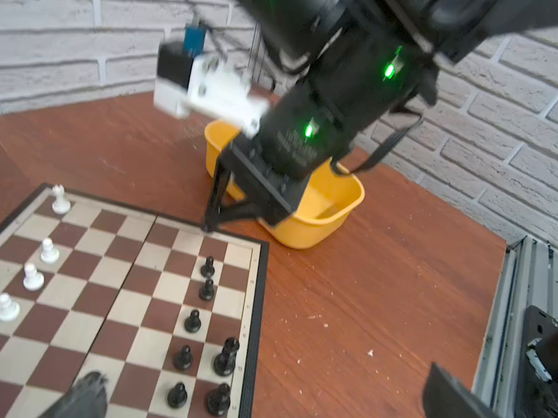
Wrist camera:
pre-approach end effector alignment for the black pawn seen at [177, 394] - left 7 cm / down 16 cm
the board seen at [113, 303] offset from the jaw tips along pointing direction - 18 cm
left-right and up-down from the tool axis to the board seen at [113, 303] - left 15 cm / down 14 cm
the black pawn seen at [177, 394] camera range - 26 cm
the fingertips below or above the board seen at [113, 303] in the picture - below
